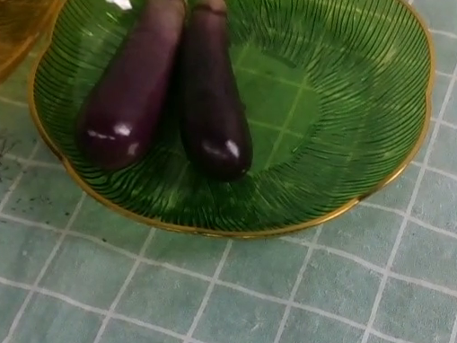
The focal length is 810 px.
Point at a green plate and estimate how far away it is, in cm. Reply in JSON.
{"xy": [330, 53], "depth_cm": 56.2}
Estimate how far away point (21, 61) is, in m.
0.532
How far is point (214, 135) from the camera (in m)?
0.482
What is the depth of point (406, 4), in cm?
53.5
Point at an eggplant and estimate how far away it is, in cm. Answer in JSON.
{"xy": [119, 116], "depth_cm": 48.0}
